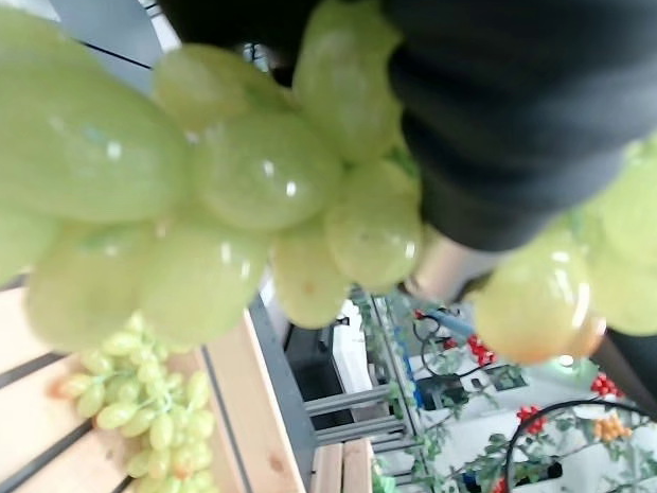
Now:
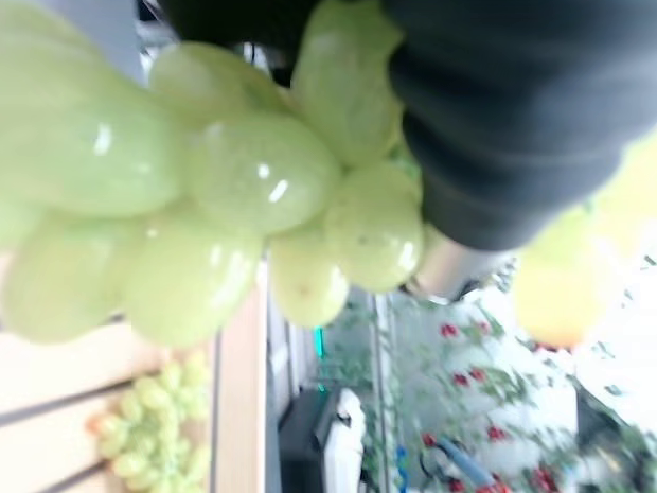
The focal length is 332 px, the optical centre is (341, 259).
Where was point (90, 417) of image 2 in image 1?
[50, 383]
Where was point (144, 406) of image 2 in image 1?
[111, 355]
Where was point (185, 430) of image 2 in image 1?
[172, 365]
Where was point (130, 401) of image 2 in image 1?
[90, 354]
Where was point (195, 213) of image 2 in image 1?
moved
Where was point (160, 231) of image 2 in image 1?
moved
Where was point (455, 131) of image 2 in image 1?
on the gripper
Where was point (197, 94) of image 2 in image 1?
moved
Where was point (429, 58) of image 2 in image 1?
on the gripper
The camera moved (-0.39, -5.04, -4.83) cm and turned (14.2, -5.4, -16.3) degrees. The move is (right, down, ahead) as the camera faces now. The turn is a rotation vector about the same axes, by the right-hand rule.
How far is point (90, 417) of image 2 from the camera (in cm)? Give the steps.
In image 1: (50, 383)
Lens distortion: small
Corrected for the turn = (50, 383) rotated by (-14.2, 5.4, 16.3) degrees = (43, 383)
Parallax in x = 43 - 90 = -47 px
Pixels from centre = 43 - 341 = -298 px
Depth = (focal length * move right - pixels from centre * move ahead) / parallax = (332 * (-0.39) - (-298) * (-4.83)) / (-47) = (-129.48 - 1439.34) / (-47) = -1568.82 / (-47) = 33.4 cm
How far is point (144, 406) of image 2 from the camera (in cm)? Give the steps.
In image 1: (111, 355)
Lens distortion: small
Corrected for the turn = (111, 355) rotated by (-14.2, 5.4, 16.3) degrees = (109, 373)
Parallax in x = 109 - 144 = -35 px
Pixels from centre = 109 - 341 = -232 px
Depth = (focal length * move right - pixels from centre * move ahead) / parallax = (332 * (-0.39) - (-232) * (-4.83)) / (-35) = (-129.48 - 1120.56) / (-35) = -1250.04 / (-35) = 35.7 cm
